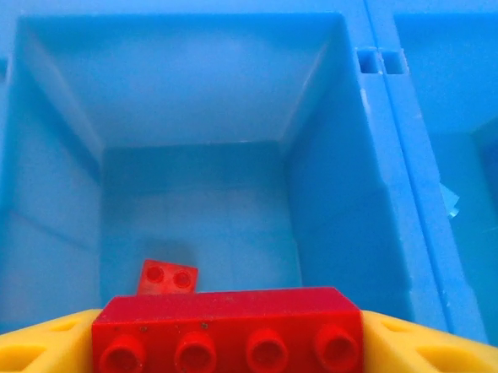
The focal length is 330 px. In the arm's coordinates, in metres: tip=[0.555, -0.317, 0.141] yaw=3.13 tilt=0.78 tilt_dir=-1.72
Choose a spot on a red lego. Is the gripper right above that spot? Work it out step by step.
Red lego: at (225, 337)
Spot straight below the gripper: (227, 326)
Error right in the image: about -0.003 m
Error up in the image: about -0.002 m
Image right, in the arm's axes = (cos(yaw), sin(yaw)) = (cos(3.13), sin(3.13)) = (-1.000, 0.012)
Image up, in the arm's axes = (-sin(yaw), cos(yaw)) = (-0.012, -1.000)
Move = error right * image right + error up * image up = -0.003 * (-1.000, 0.012) + (-0.002) * (-0.012, -1.000) = (0.003, 0.002) m
Target = tip + move = (0.555, -0.317) + (0.003, 0.002) = (0.558, -0.315) m
Distance to move = sqrt(0.003^2 + 0.002^2) = 0.004 m
Lined up (within 0.02 m)? 0.004 < 0.02, so yes
